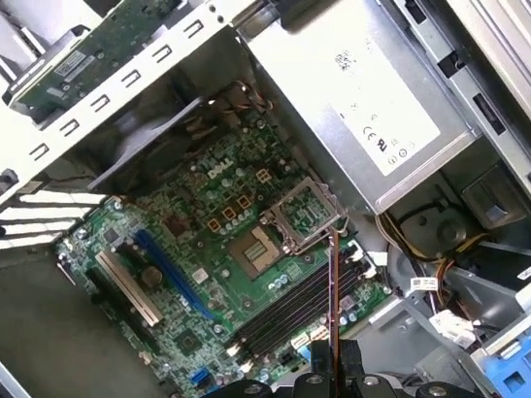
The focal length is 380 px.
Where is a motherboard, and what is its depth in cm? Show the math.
Location: (207, 267)
Edges: (130, 341), (325, 189)
Apparent size = √((325 - 130)² + (341 - 189)²) = 247 px
True size ≈ 24.6 cm
Distance from the camera = focal length × true size / apparent size = 380 × 24.6 / 247 = 37.8 cm
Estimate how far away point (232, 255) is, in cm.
37.6
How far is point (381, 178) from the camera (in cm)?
23.1
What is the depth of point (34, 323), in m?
0.303
